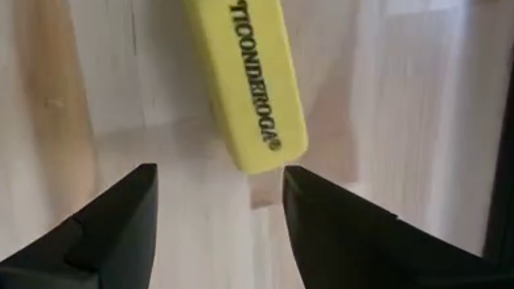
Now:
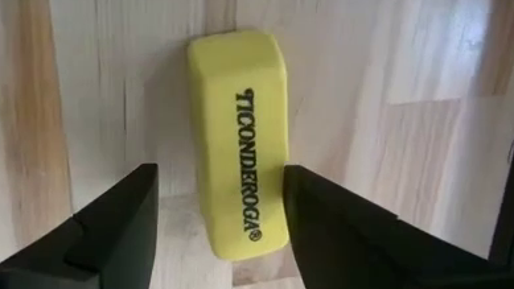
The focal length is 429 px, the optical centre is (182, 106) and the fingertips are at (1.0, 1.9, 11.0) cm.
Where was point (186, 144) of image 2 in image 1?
[194, 65]
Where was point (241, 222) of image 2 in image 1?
[258, 133]
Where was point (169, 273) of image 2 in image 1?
[189, 197]
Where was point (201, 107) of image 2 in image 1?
[201, 28]
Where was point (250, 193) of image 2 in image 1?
[261, 103]
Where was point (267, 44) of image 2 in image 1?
out of view
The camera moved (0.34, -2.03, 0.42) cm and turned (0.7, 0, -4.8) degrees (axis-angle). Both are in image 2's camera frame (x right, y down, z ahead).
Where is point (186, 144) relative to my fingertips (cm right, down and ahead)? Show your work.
Same point in image 1: (194, 65)
Lens distortion: small
With the camera's turn undone = (194, 65) rotated by (-0.7, 0, 4.8) degrees = (197, 71)
Disparity in y = 71 - 144 = -73 px
Pixels from centre = 71 - 106 = -35 px
Depth = (focal length × move down - pixels from centre × move ahead) / disparity = (429 × (-2.03) - (-35) × 0.42) / (-73) = (-870.87 - (-14.7)) / (-73) = -856.17 / (-73) = 11.7 cm
Right of the camera = (x - centre x) × depth / focal length = (186 - 182) × 11.7 / 429 = 0.1 cm
Down from the camera = (y - centre y) × depth / focal length = (144 - 106) × 11.7 / 429 = 1.0 cm
Offset = (right, down, depth) - fingertips = (0.1, 1.0, 11.7) - (1.0, 1.9, 11.0) = (-0.9, -0.9, 0.7) cm
Would the fingertips close on that exact spot? maybe
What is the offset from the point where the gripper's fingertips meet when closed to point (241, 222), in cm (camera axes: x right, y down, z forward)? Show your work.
Same point in image 1: (258, 133)
Lens distortion: small
With the camera's turn undone = (258, 133) rotated by (-0.7, 0, 4.8) degrees = (255, 145)
Disparity in y = 145 - 222 = -77 px
Pixels from centre = 145 - 106 = 39 px
Depth = (focal length × move down - pixels from centre × move ahead) / disparity = (429 × (-2.03) - 39 × 0.42) / (-77) = (-870.87 - 16.38) / (-77) = -887.25 / (-77) = 11.5 cm
Right of the camera = (x - centre x) × depth / focal length = (241 - 182) × 11.5 / 429 = 1.6 cm
Down from the camera = (y - centre y) × depth / focal length = (222 - 106) × 11.5 / 429 = 3.1 cm
Offset = (right, down, depth) - fingertips = (1.6, 3.1, 11.5) - (1.0, 1.9, 11.0) = (0.6, 1.2, 0.5) cm
Would the fingertips close on that exact spot? maybe
